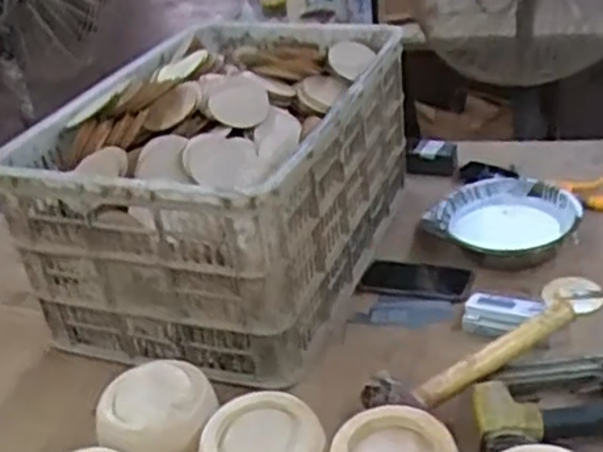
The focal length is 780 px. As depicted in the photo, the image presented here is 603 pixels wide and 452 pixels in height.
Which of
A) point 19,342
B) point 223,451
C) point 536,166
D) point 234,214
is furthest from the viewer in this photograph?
point 536,166

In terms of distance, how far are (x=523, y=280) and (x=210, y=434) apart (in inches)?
21.15

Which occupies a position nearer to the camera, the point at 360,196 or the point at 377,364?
the point at 377,364

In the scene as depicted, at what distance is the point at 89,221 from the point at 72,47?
80.5 centimetres

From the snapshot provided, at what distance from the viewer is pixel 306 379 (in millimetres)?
1005

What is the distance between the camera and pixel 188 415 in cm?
83.7

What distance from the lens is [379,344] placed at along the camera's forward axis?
1036 mm

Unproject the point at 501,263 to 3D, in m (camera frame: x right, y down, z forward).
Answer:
(0.285, 0.054, 1.107)

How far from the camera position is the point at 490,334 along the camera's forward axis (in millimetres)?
1011

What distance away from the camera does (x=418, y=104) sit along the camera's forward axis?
197.7 cm

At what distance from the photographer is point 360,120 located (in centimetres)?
107.0

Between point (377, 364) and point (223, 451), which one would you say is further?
point (377, 364)

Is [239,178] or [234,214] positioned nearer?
[234,214]

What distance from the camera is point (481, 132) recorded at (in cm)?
199.6

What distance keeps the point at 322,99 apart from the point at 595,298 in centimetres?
47.6

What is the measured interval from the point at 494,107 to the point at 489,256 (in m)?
0.89

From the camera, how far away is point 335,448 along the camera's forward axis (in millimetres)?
752

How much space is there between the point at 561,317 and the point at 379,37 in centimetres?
50.0

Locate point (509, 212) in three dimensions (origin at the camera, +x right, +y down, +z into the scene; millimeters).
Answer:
(318, -21, 1185)

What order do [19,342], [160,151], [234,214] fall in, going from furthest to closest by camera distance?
1. [19,342]
2. [160,151]
3. [234,214]

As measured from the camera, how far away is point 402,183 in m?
1.28

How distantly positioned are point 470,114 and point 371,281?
3.080 ft

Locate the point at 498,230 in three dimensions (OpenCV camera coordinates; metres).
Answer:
(0.299, 0.007, 1.177)
